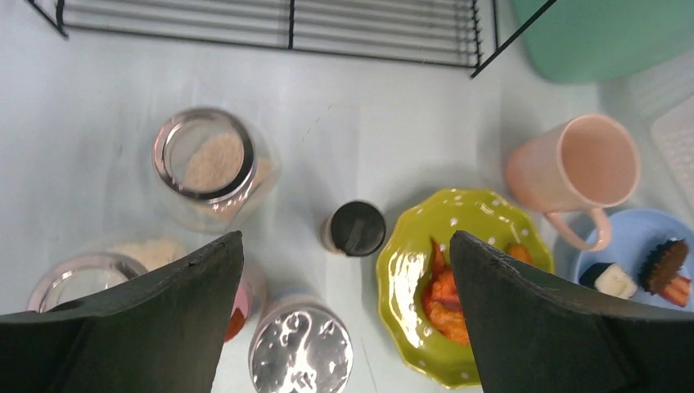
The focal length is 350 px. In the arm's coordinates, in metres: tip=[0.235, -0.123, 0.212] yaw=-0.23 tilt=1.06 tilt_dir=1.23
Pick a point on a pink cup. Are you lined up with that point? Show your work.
Pink cup: at (574, 167)
Where the gripper would land, going straight down: (308, 253)
Gap right in the picture: about 0.289 m
Gap up in the picture: about 0.091 m
Picture right, in the arm's axes = (cos(yaw), sin(yaw)) = (cos(-0.23), sin(-0.23)) = (0.974, -0.228)
Picture up, in the arm's axes = (-sin(yaw), cos(yaw)) = (0.228, 0.974)
Move = gap right * picture right + gap up * picture up = 0.289 * (0.974, -0.228) + 0.091 * (0.228, 0.974) = (0.302, 0.023) m
Goal = tip + move = (0.235, -0.123) + (0.302, 0.023) = (0.537, -0.100) m
Distance to move = sqrt(0.302^2 + 0.023^2) = 0.303 m
Lined up (within 0.02 m)? 0.303 >= 0.02, so no
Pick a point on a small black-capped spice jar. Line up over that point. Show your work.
Small black-capped spice jar: at (353, 237)
Where the gripper would land, going straight down: (308, 253)
Gap right in the picture: about 0.024 m
Gap up in the picture: about 0.009 m
Picture right, in the arm's axes = (cos(yaw), sin(yaw)) = (cos(-0.23), sin(-0.23)) = (0.974, -0.228)
Picture up, in the arm's axes = (-sin(yaw), cos(yaw)) = (0.228, 0.974)
Move = gap right * picture right + gap up * picture up = 0.024 * (0.974, -0.228) + 0.009 * (0.228, 0.974) = (0.025, 0.003) m
Goal = tip + move = (0.235, -0.123) + (0.025, 0.003) = (0.260, -0.120) m
Distance to move = sqrt(0.025^2 + 0.003^2) = 0.025 m
Lined up before moving (within 0.02 m)? 0.025 >= 0.02, so no
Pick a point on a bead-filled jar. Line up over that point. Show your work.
Bead-filled jar: at (215, 160)
Where the gripper would land, going straight down: (308, 253)
Gap right in the picture: about -0.086 m
Gap up in the picture: about 0.083 m
Picture right, in the arm's axes = (cos(yaw), sin(yaw)) = (cos(-0.23), sin(-0.23)) = (0.974, -0.228)
Picture up, in the arm's axes = (-sin(yaw), cos(yaw)) = (0.228, 0.974)
Move = gap right * picture right + gap up * picture up = -0.086 * (0.974, -0.228) + 0.083 * (0.228, 0.974) = (-0.065, 0.100) m
Goal = tip + move = (0.235, -0.123) + (-0.065, 0.100) = (0.170, -0.023) m
Distance to move = sqrt((-0.065)^2 + 0.100^2) = 0.119 m
Lined up before moving (within 0.02 m)? 0.119 >= 0.02, so no
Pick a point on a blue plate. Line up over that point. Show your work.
Blue plate: at (644, 227)
Where the gripper would land, going straight down: (308, 253)
Gap right in the picture: about 0.392 m
Gap up in the picture: about 0.028 m
Picture right, in the arm's axes = (cos(yaw), sin(yaw)) = (cos(-0.23), sin(-0.23)) = (0.974, -0.228)
Picture up, in the arm's axes = (-sin(yaw), cos(yaw)) = (0.228, 0.974)
Move = gap right * picture right + gap up * picture up = 0.392 * (0.974, -0.228) + 0.028 * (0.228, 0.974) = (0.388, -0.062) m
Goal = tip + move = (0.235, -0.123) + (0.388, -0.062) = (0.623, -0.185) m
Distance to move = sqrt(0.388^2 + (-0.062)^2) = 0.393 m
Lined up before moving (within 0.02 m)? 0.393 >= 0.02, so no
